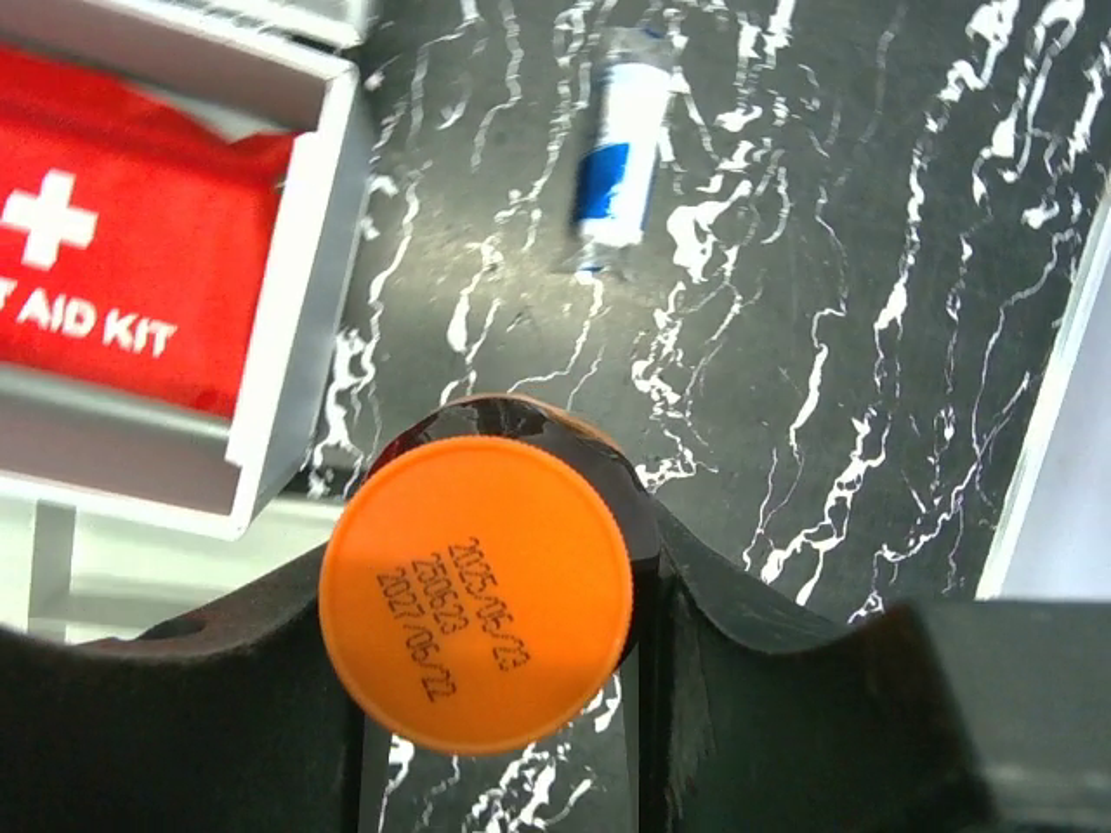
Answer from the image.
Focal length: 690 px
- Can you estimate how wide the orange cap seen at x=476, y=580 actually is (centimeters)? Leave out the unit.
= 3.2
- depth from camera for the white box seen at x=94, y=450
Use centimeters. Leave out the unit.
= 25.3
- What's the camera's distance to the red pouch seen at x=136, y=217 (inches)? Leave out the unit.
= 10.9
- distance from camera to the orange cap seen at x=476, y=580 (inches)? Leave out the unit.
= 2.6
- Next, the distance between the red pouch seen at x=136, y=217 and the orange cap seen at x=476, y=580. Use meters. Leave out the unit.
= 0.284
